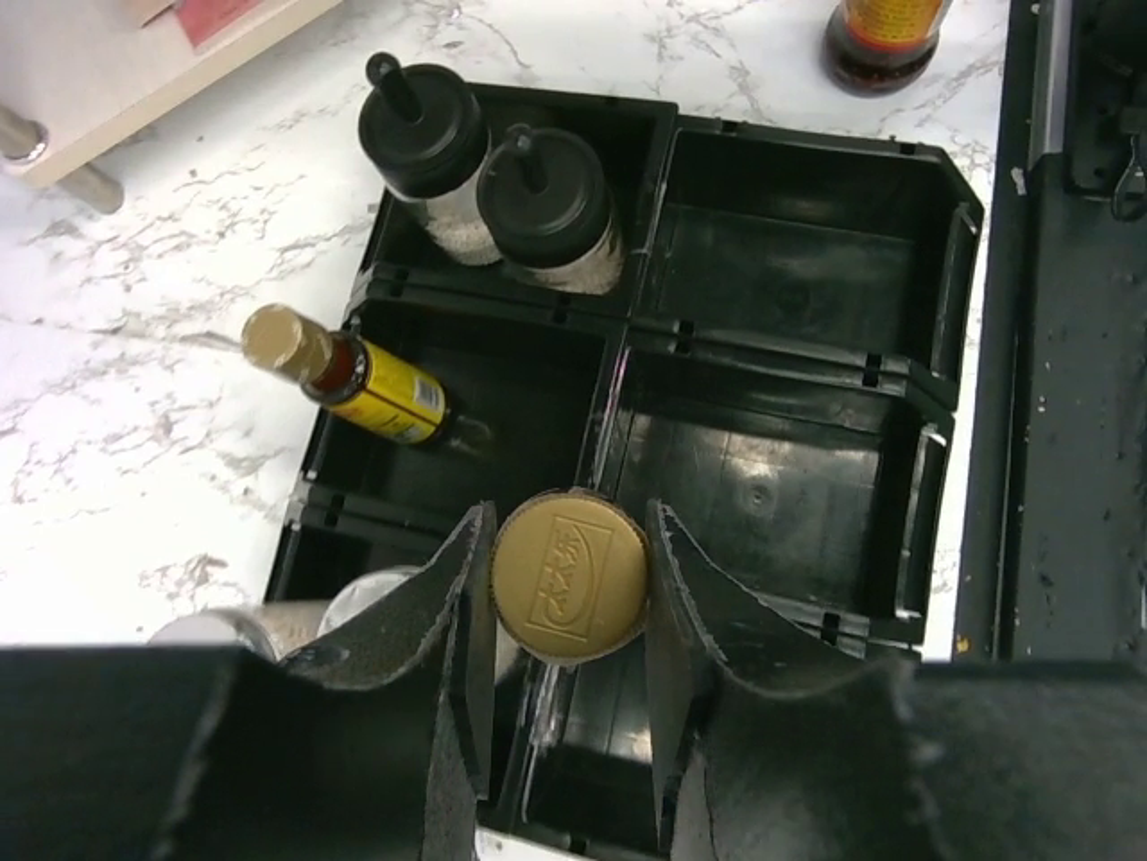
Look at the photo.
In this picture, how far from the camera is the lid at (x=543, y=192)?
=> about 32.4 cm
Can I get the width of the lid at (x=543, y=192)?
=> about 6.1 cm
